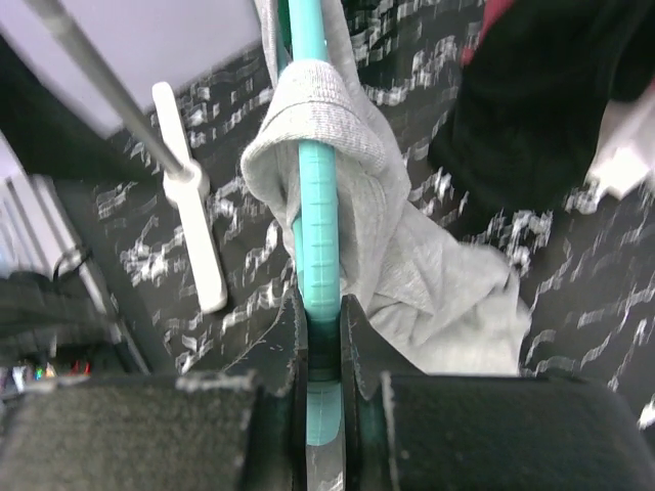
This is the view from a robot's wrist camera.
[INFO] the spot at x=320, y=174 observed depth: 0.11 metres
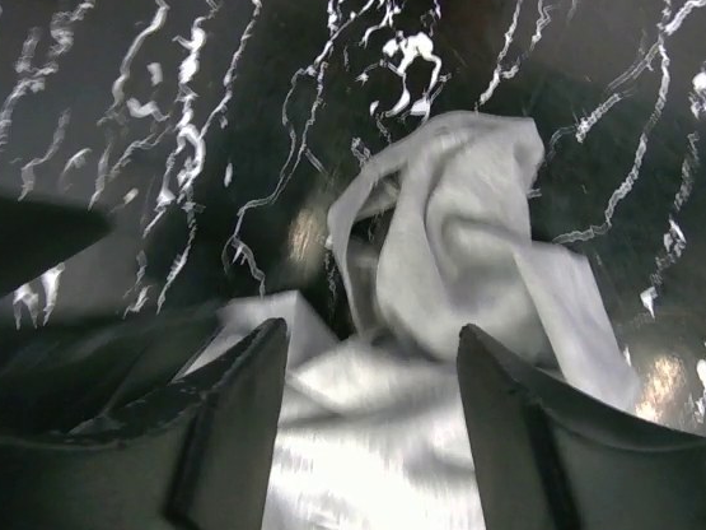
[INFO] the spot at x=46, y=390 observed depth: 0.14 metres
